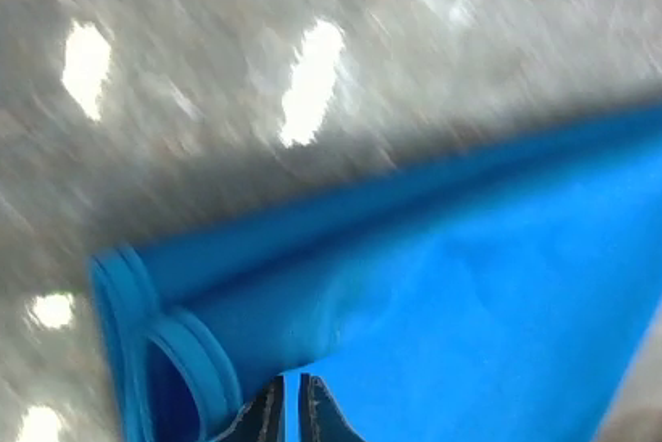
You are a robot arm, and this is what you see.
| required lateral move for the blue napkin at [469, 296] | Right |
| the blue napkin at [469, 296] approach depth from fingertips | 2.5 inches |
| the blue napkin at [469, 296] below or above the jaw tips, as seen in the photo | Above |
